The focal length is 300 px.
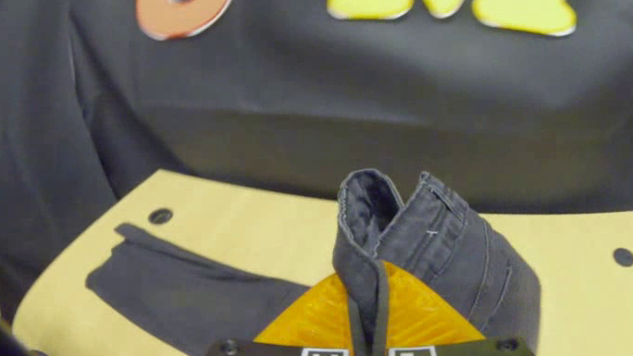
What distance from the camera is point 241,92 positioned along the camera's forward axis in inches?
18.14

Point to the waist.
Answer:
[419, 239]

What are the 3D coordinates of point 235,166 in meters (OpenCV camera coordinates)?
(-0.157, -0.021, 0.560)

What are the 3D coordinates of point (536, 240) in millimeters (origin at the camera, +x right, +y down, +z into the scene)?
(355, 133, 384)

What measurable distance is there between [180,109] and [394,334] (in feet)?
1.812

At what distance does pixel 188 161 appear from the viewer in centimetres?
59.4

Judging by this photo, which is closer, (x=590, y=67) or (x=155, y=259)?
(x=590, y=67)

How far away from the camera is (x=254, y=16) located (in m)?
0.392

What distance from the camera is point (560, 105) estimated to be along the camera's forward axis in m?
0.315

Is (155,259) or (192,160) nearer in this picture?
(155,259)

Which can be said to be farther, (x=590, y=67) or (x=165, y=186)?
(x=165, y=186)

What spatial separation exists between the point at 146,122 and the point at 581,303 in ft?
2.881

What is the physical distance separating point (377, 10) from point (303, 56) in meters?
0.133

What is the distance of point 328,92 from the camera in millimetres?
424

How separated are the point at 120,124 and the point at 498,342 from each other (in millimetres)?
795

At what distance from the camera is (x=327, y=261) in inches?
16.66

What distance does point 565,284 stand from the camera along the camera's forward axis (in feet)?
0.980

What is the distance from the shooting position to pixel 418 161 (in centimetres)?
45.0

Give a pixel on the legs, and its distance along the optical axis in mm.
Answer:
[179, 284], 376 mm
